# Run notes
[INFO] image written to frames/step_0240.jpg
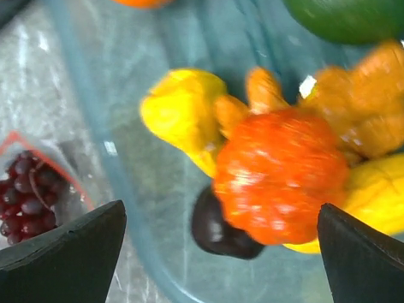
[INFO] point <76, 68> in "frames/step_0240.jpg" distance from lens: 384 mm.
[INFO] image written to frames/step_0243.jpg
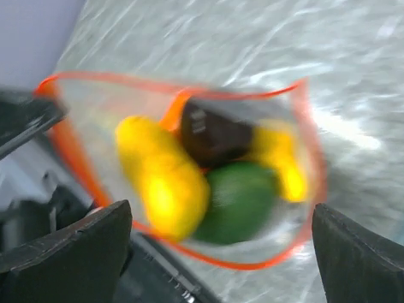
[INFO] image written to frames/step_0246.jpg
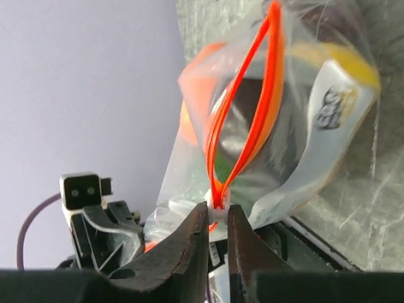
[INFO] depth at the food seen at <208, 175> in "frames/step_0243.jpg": 259 mm.
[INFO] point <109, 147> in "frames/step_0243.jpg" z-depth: 559 mm.
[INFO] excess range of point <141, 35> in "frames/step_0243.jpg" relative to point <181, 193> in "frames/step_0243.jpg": 321 mm.
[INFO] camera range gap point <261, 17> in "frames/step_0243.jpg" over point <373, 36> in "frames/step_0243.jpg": 79 mm.
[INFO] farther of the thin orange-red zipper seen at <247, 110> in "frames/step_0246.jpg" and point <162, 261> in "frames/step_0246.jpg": The thin orange-red zipper seen at <247, 110> in "frames/step_0246.jpg".
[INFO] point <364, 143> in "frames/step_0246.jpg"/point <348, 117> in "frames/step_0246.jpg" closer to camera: Point <348, 117> in "frames/step_0246.jpg".
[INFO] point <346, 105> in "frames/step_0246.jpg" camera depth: 155 mm.
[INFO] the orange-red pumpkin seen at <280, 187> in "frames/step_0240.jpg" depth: 176 mm.
